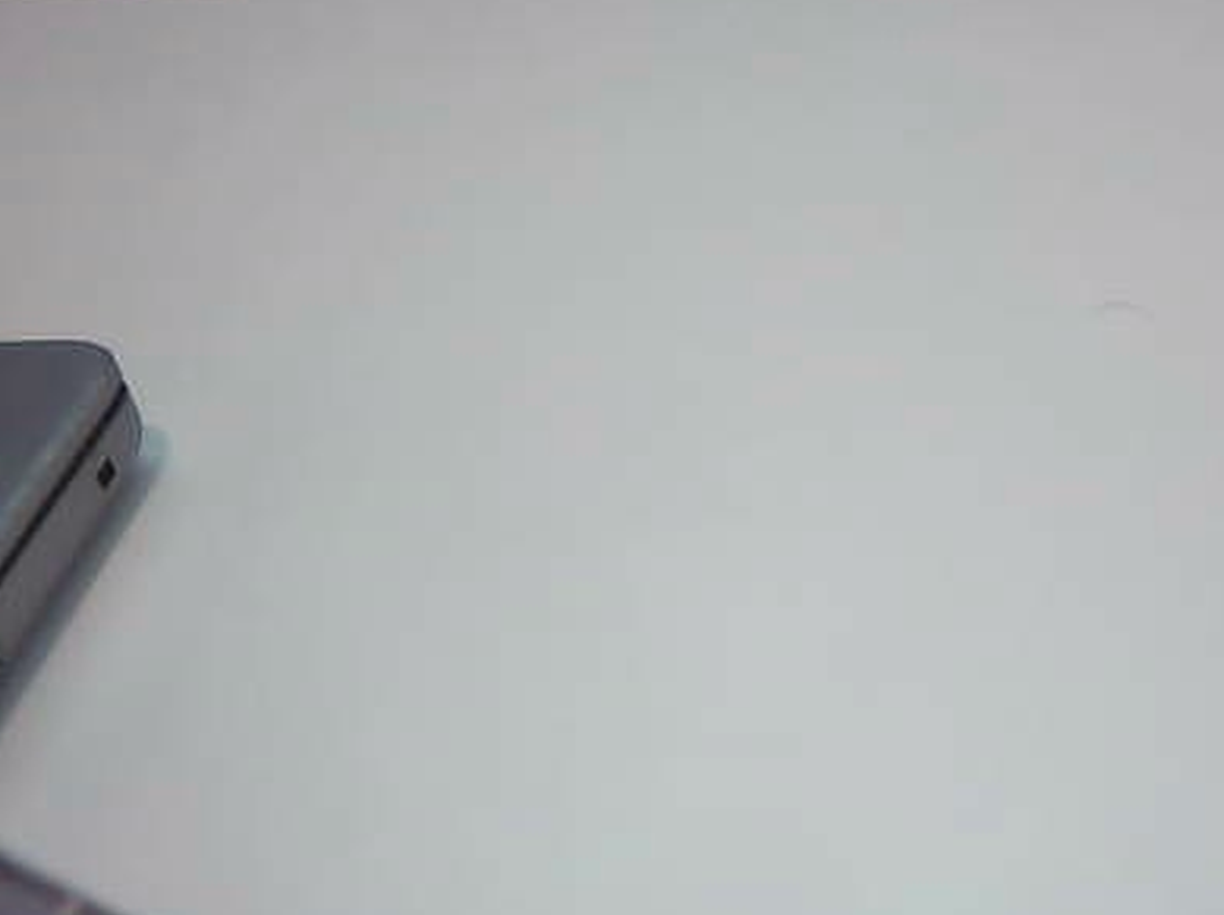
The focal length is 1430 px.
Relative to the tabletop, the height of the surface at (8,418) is 0.8 inches.
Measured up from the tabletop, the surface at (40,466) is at 0.8 inches.
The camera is 5.8 inches above the tabletop.
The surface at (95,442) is 0.7 inches above the tabletop.
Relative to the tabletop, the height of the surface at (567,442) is 0.0 inches.
